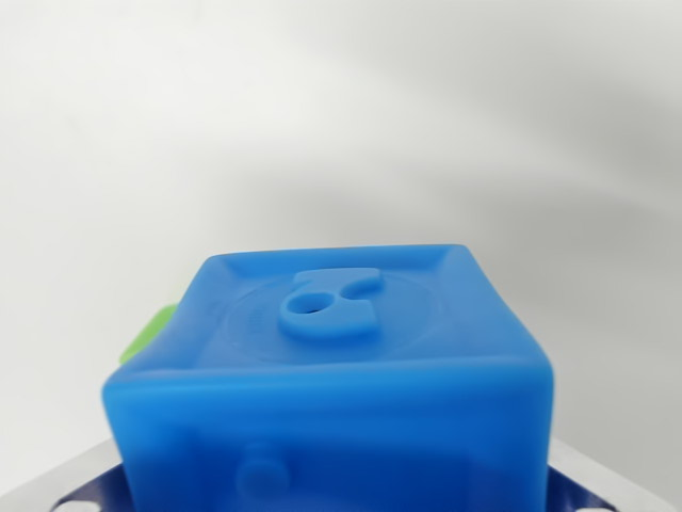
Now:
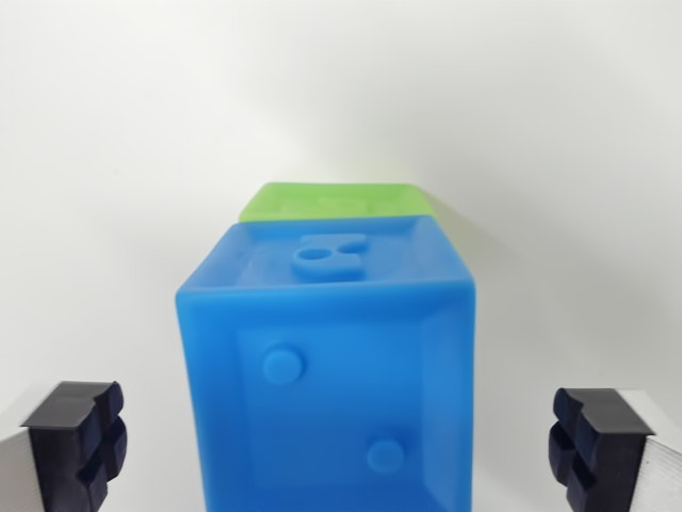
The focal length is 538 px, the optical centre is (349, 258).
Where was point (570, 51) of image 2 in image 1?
[327, 165]
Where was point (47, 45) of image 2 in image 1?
out of view
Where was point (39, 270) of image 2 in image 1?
[34, 410]
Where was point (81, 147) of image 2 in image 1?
[32, 325]
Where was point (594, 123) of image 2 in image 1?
[364, 205]
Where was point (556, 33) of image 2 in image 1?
[312, 157]
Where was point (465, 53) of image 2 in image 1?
[257, 189]
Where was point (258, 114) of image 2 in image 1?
[136, 269]
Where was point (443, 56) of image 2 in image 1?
[243, 195]
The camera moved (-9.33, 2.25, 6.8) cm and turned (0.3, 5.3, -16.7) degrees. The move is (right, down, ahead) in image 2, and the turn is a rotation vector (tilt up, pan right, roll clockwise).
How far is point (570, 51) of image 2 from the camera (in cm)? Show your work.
Match in image 1: (327, 165)
Lens distortion: small
Without the rotation = (327, 165) rotated by (-0.3, -5.3, 16.7) degrees = (305, 158)
Parallax in x = 305 - 570 = -265 px
Pixels from centre = 305 - 349 = -44 px
Depth = (focal length * move right - pixels from centre * move ahead) / parallax = (538 * (-9.33) - (-44) * 6.8) / (-265) = (-5019.54 - (-299.2)) / (-265) = -4720.34 / (-265) = 17.8 cm
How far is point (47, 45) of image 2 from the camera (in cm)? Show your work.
Match in image 1: out of view, so can't triangulate
Estimated depth ~ 17.8 cm
